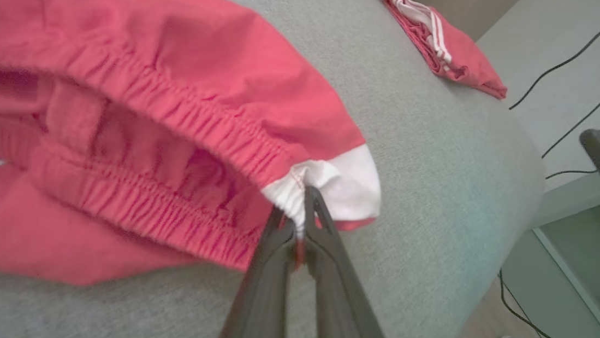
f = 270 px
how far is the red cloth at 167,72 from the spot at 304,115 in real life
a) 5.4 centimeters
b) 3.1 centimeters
a
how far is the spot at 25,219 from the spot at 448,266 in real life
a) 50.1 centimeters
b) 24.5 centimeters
b
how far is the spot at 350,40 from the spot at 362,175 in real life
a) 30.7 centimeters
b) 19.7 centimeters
b
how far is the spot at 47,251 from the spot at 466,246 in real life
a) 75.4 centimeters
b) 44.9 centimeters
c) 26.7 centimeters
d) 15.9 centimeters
c
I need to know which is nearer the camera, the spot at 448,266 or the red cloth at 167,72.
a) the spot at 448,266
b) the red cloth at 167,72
b
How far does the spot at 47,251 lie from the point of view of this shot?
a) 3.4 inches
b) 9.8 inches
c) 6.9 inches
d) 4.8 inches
a
